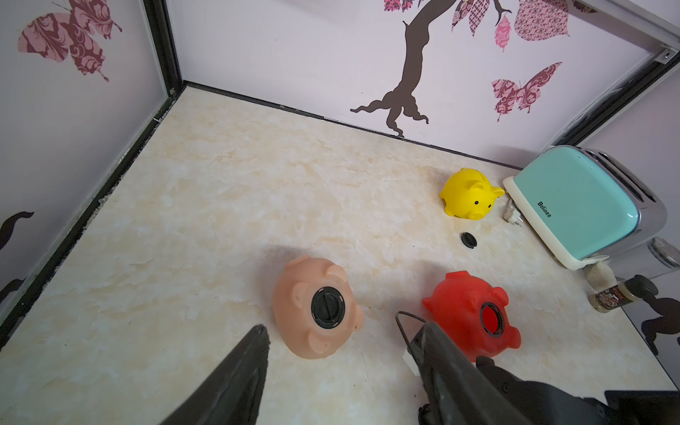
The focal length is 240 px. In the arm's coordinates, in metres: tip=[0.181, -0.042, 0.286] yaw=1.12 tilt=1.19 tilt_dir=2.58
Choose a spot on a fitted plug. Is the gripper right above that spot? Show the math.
Fitted plug: at (327, 306)
Where the gripper would land: (283, 394)
Gap right in the picture ≈ 0.033 m
Gap up in the picture ≈ 0.075 m
Picture right, in the arm's axes = (cos(yaw), sin(yaw)) = (cos(1.12), sin(1.12)) = (0.436, 0.900)
Picture up, in the arm's axes = (-sin(yaw), cos(yaw)) = (-0.900, 0.436)
Move = gap right × picture right + gap up × picture up = 0.033 × (0.436, 0.900) + 0.075 × (-0.900, 0.436) = (-0.053, 0.062) m
Target = tip + move = (0.181, -0.042) + (-0.053, 0.062) = (0.128, 0.020) m
Length of the move = √((-0.053)² + 0.062²) = 0.082 m
Lined up (within 0.02 m)? 0.082 ≥ 0.02, so no
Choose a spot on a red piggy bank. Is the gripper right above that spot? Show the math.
Red piggy bank: at (459, 305)
Where the gripper would land: (283, 394)
Gap right in the picture ≈ 0.232 m
Gap up in the picture ≈ 0.097 m
Picture right, in the arm's axes = (cos(yaw), sin(yaw)) = (cos(1.12), sin(1.12)) = (0.436, 0.900)
Picture up, in the arm's axes = (-sin(yaw), cos(yaw)) = (-0.900, 0.436)
Move = gap right × picture right + gap up × picture up = 0.232 × (0.436, 0.900) + 0.097 × (-0.900, 0.436) = (0.014, 0.251) m
Target = tip + move = (0.181, -0.042) + (0.014, 0.251) = (0.195, 0.209) m
Length of the move = √(0.014² + 0.251²) = 0.251 m
Lined up (within 0.02 m)? 0.251 ≥ 0.02, so no
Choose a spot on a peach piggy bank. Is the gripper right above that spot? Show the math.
Peach piggy bank: at (293, 293)
Where the gripper would land: (283, 394)
Gap right in the picture ≈ -0.010 m, ignoring height (the point only appears right of the landing spot because of the viewpoint)
Gap up in the picture ≈ 0.078 m
Picture right, in the arm's axes = (cos(yaw), sin(yaw)) = (cos(1.12), sin(1.12)) = (0.436, 0.900)
Picture up, in the arm's axes = (-sin(yaw), cos(yaw)) = (-0.900, 0.436)
Move = gap right × picture right + gap up × picture up = -0.010 × (0.436, 0.900) + 0.078 × (-0.900, 0.436) = (-0.075, 0.025) m
Target = tip + move = (0.181, -0.042) + (-0.075, 0.025) = (0.106, -0.017) m
Length of the move = √((-0.075)² + 0.025²) = 0.079 m
Lined up (within 0.02 m)? 0.079 ≥ 0.02, so no
